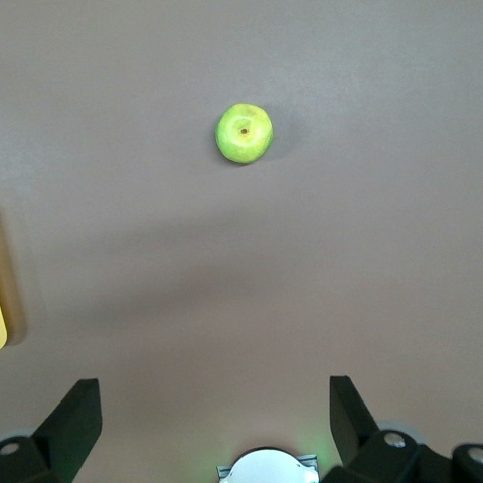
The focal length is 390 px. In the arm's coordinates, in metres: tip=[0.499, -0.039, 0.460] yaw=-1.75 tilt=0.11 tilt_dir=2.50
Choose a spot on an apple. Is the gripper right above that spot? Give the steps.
Apple: at (244, 132)
Where the gripper would land: (246, 217)
Error right in the image ≈ 0.000 m
Error up in the image ≈ 0.126 m
Image right, in the arm's axes = (cos(yaw), sin(yaw)) = (cos(-1.75), sin(-1.75)) = (-0.178, -0.984)
Image up, in the arm's axes = (-sin(yaw), cos(yaw)) = (0.984, -0.178)
Move = error right × image right + error up × image up = 0.000 × (-0.178, -0.984) + 0.126 × (0.984, -0.178) = (0.124, -0.022) m
New position = tip + move = (0.499, -0.039) + (0.124, -0.022) = (0.623, -0.061) m
Length of the move = √(0.124² + (-0.022)²) = 0.126 m
Lined up (within 0.02 m)? 0.126 ≥ 0.02, so no
